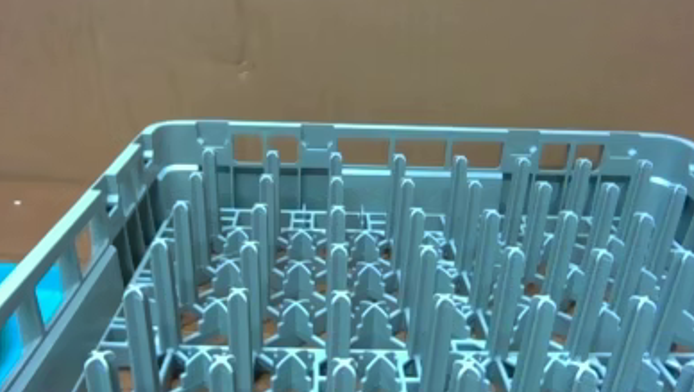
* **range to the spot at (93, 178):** 64.5 centimeters
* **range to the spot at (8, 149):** 63.7 centimeters
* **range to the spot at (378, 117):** 60.1 centimeters
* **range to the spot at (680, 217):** 52.5 centimeters
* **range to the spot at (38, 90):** 60.7 centimeters
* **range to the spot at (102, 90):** 60.4 centimeters
